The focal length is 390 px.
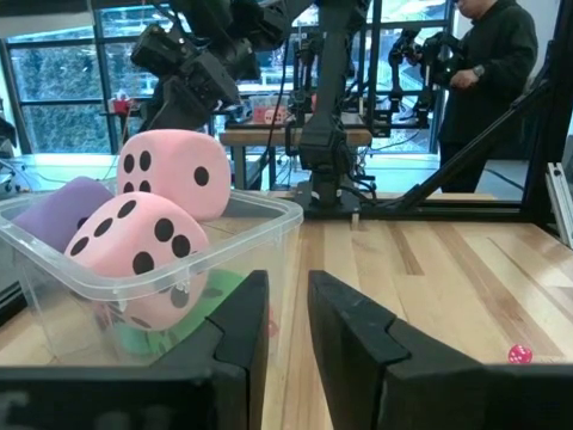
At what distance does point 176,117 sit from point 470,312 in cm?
39.0

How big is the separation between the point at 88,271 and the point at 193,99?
0.251 metres

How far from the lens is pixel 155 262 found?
25.4 centimetres

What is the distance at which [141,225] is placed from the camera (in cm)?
25.4

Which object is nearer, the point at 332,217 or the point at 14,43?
the point at 332,217

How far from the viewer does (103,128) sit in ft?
15.571

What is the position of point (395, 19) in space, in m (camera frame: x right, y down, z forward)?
(1.169, -2.108, 4.277)

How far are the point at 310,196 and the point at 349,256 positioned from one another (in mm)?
200

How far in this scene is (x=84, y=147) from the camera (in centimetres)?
482.4

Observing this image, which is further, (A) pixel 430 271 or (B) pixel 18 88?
(B) pixel 18 88

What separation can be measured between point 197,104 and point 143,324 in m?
0.262

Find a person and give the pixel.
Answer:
(487, 60)

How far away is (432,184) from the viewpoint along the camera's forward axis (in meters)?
0.706

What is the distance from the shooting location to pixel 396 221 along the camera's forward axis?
28.47 inches

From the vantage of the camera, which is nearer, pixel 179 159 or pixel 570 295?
pixel 179 159

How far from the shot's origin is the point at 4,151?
4471mm

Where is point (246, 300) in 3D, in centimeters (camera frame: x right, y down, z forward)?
(-0.9, 1.8, 8.3)

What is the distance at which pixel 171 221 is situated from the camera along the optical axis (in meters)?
0.269
